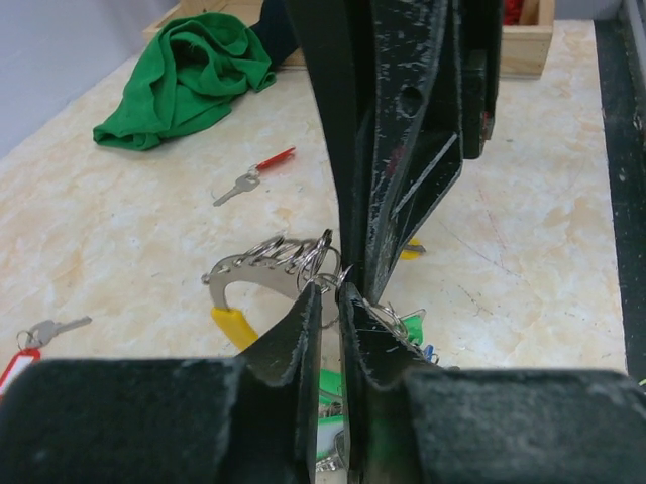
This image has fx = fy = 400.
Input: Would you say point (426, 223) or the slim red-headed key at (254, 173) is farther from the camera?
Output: The slim red-headed key at (254, 173)
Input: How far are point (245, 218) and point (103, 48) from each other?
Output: 47.7 centimeters
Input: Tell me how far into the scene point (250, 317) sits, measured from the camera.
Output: 30.7 centimeters
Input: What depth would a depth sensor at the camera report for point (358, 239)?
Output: 15.2 centimeters
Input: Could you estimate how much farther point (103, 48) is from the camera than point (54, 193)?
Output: 17.9 centimeters
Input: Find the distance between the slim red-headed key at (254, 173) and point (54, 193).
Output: 24.2 centimeters
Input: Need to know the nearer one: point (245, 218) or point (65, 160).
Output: Point (245, 218)
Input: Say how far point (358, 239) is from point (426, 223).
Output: 20.5 centimeters
